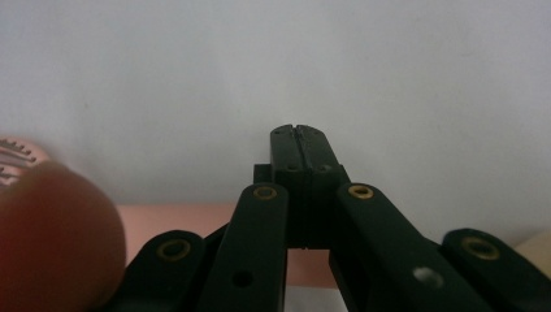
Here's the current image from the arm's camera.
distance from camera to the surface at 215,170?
Roughly 0.120 meters.

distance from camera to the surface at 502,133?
Roughly 0.127 meters.

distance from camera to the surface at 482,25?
Roughly 0.138 meters.

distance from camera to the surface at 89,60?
Roughly 0.128 meters.

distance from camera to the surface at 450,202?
Roughly 0.120 meters.

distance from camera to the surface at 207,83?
Roughly 0.128 meters.

